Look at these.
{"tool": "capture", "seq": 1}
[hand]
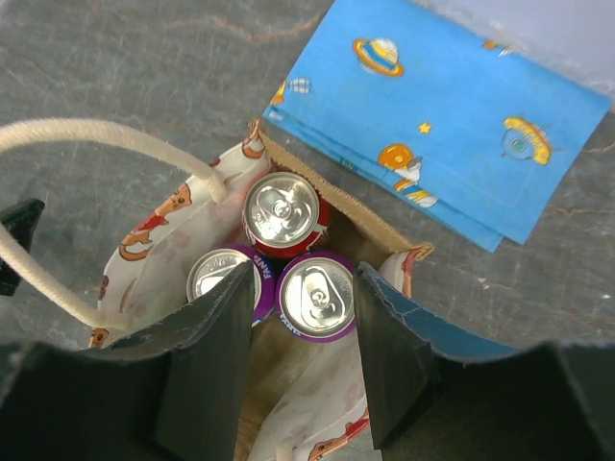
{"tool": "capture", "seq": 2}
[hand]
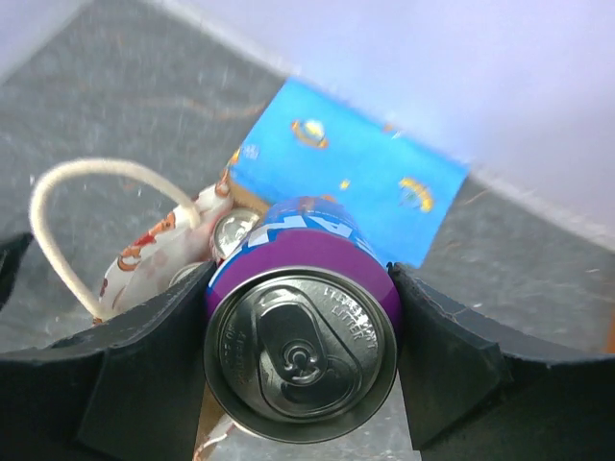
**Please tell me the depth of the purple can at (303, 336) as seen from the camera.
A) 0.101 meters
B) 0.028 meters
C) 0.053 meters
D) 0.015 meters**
A)

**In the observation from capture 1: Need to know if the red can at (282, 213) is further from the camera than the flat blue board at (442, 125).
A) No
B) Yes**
A)

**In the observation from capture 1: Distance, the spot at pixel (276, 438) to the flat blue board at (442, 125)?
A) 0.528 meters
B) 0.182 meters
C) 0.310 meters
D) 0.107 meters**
C)

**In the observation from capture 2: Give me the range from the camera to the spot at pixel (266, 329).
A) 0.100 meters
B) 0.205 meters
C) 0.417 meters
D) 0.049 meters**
A)

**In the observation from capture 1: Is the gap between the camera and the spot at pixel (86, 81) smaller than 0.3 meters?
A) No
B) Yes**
A)

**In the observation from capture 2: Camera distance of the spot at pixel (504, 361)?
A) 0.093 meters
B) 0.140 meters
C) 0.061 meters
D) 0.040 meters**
C)

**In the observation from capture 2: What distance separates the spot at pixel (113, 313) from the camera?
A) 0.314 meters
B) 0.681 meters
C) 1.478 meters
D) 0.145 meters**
A)

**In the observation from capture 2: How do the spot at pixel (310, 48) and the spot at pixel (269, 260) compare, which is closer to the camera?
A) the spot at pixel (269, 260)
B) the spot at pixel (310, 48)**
A)

